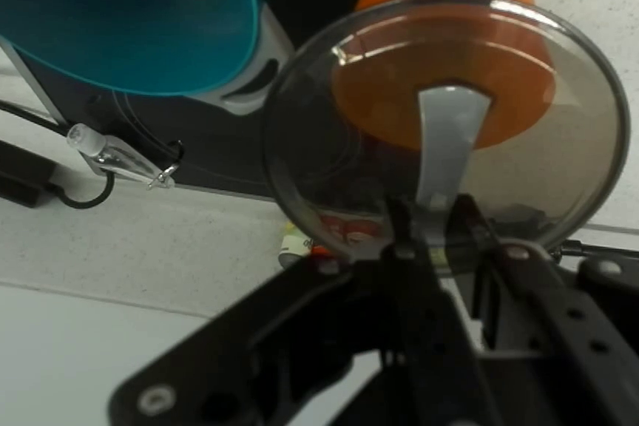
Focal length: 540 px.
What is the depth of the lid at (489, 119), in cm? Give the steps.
Real size ≈ 9.8 cm
Opposite edges: (262, 133), (627, 111)
Size in the image = √((627 - 262)² + (133 - 111)²) = 366 px
Depth = focal length · real size / size in the image = 540 · 9.8 / 366 = 14.5 cm
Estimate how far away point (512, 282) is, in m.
0.11
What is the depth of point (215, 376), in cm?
8.9
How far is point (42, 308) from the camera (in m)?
0.49
